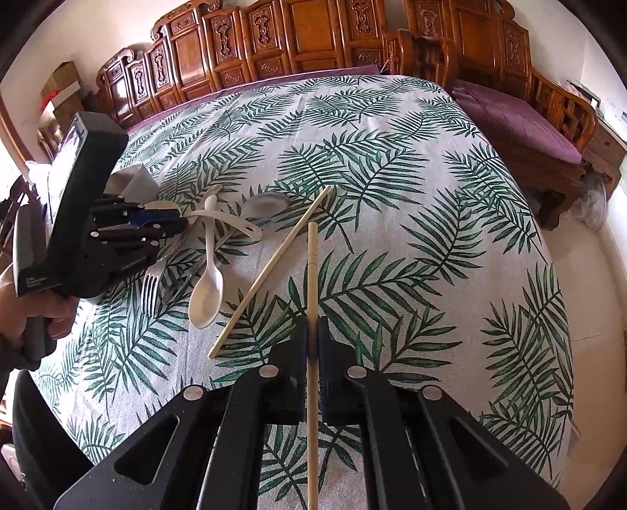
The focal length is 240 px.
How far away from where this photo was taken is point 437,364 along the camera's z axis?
0.138 meters

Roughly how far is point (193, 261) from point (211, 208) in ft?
0.190

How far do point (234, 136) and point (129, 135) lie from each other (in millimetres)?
623

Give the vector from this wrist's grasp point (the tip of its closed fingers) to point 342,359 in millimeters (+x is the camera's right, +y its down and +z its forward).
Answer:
(11, 1, -40)

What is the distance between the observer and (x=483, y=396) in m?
0.117

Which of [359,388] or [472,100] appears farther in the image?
[472,100]

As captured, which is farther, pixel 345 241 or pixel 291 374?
pixel 345 241

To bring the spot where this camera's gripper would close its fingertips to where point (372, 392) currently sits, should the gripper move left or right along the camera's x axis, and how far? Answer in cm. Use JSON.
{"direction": "right", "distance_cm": 1.9}

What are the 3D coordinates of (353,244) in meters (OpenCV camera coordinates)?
(0.034, -0.017, 0.198)

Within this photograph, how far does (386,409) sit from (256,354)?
0.120 meters

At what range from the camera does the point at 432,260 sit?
17.8 cm

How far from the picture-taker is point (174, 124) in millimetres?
480

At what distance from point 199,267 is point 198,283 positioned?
2.2cm

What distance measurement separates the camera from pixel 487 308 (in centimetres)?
14.9

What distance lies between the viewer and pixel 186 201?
0.889 ft

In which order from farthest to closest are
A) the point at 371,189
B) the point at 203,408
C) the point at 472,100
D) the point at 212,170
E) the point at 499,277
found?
1. the point at 472,100
2. the point at 212,170
3. the point at 371,189
4. the point at 499,277
5. the point at 203,408

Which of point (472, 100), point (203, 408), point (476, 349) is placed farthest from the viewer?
point (472, 100)

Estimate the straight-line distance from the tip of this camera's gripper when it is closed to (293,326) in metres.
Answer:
0.044

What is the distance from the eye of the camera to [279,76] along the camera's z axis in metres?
0.897

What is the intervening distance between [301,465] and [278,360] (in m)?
0.095

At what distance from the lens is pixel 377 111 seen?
1.076 ft

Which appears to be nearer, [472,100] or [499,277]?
[499,277]

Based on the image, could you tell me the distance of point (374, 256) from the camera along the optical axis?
18.9cm

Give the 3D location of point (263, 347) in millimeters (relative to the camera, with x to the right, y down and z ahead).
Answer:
(-35, 59, 164)

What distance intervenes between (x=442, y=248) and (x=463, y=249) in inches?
0.84

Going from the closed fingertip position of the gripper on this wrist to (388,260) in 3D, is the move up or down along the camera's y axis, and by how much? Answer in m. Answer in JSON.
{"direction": "up", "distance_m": 0.040}

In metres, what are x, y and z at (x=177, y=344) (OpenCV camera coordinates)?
(-0.113, 0.067, 0.173)
